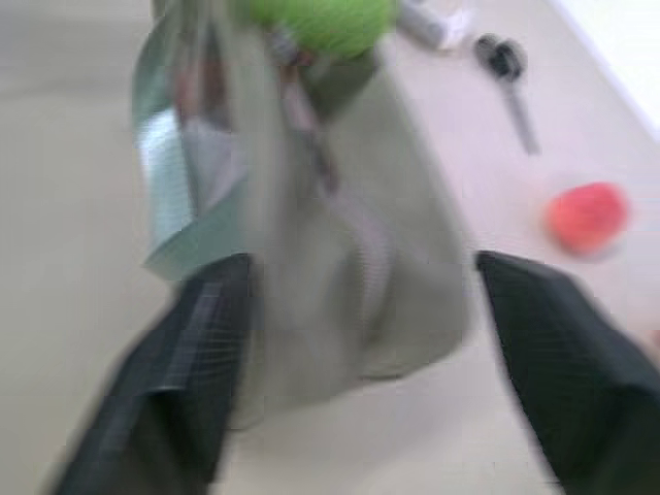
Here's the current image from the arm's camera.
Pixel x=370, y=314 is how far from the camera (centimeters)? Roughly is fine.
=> Roughly 12cm.
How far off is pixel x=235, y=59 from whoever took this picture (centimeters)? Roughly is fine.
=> 13cm from the camera.
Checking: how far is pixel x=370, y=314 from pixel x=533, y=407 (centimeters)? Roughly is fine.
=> Roughly 5cm.
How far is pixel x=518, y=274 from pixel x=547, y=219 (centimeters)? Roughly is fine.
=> 34cm or so.
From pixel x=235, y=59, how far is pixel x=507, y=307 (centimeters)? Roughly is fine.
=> 11cm or so.
